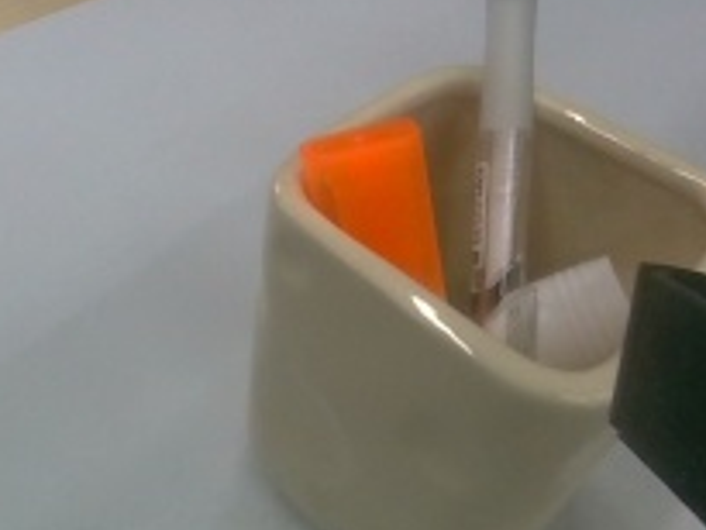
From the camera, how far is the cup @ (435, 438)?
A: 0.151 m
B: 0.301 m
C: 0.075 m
A
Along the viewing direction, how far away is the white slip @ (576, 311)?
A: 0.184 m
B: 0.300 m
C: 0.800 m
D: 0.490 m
A
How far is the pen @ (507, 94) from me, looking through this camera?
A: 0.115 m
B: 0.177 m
B
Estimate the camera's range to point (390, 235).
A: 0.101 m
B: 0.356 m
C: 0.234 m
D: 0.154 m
D
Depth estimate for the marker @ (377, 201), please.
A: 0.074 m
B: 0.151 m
B
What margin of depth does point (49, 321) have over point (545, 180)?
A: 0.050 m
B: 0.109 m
A
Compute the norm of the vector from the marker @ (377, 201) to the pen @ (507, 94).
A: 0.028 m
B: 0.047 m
B
